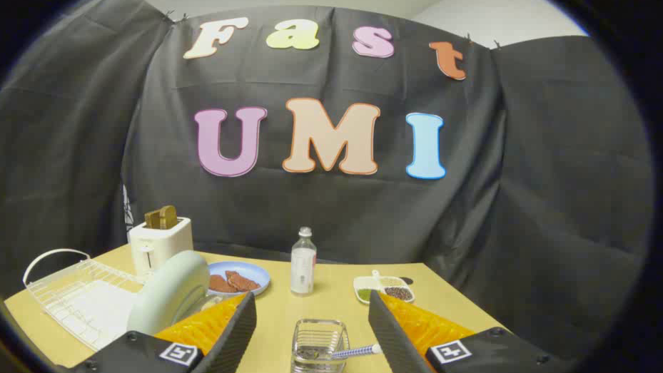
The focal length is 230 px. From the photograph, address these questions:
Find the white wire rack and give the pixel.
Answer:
(71, 292)

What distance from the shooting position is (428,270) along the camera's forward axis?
75.6 cm

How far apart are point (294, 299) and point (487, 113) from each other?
117.1 cm

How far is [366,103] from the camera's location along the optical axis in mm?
869

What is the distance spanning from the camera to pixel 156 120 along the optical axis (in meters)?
0.771

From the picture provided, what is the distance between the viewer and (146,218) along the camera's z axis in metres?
0.467

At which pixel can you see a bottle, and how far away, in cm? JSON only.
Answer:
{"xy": [302, 262], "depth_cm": 52.4}

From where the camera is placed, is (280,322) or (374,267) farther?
(374,267)

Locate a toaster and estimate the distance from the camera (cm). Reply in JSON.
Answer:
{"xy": [160, 244], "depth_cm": 41.7}

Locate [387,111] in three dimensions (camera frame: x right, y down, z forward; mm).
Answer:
(228, -348, 880)

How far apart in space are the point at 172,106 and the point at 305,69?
1.919 ft

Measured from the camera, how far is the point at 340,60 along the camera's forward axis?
33.37 inches

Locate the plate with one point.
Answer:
(171, 289)

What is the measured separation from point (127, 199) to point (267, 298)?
2.887ft

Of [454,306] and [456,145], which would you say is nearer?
[454,306]

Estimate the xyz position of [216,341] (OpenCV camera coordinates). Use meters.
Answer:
(-0.046, 0.072, 0.066)

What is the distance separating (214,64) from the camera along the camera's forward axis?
31.04 inches

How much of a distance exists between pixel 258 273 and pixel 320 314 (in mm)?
236

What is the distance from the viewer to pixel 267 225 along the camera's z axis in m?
0.877

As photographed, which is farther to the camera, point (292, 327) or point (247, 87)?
point (247, 87)

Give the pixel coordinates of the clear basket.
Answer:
[319,351]

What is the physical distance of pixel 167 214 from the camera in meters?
0.536

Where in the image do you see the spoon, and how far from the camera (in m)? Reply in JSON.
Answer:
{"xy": [357, 351], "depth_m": 0.189}
